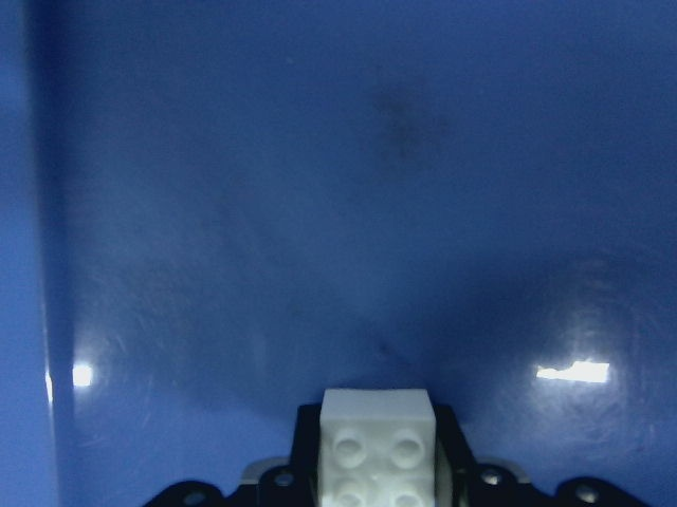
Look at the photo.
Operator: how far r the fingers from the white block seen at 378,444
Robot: 3.0 cm.
